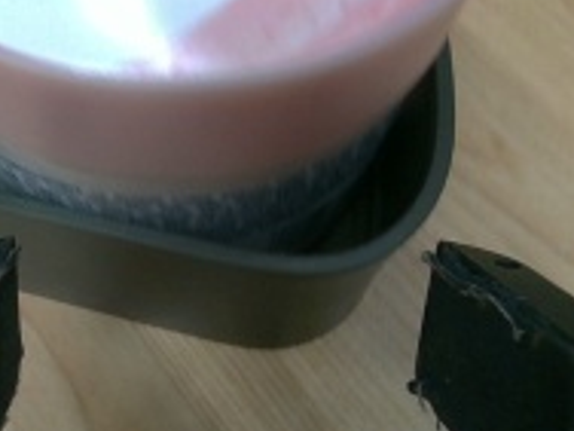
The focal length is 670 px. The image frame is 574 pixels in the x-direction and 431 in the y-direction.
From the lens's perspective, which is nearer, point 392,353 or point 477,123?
point 392,353

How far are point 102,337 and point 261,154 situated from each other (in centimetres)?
6.2

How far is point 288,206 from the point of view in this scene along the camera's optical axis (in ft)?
0.364

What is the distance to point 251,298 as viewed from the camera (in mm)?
113

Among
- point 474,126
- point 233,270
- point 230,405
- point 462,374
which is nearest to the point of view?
point 462,374

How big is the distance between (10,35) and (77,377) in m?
0.076

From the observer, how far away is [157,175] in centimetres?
9.1

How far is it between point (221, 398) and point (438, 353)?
0.056 m

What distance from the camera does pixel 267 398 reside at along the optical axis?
0.132 metres

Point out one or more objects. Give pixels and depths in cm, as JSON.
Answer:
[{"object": "tub", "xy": [166, 29], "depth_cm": 7.7}]

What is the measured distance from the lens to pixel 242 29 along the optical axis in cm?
7.9

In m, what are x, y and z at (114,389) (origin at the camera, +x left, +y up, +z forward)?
(0.034, -0.035, 0.128)

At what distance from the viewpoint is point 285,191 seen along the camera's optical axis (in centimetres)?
10.6

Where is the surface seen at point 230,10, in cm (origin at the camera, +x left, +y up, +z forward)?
(0.7, 2.4, 8.0)

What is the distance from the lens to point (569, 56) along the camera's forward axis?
18.5cm

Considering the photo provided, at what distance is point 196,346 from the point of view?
135 mm

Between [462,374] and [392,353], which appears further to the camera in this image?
[392,353]

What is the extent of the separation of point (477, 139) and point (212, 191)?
0.091 metres
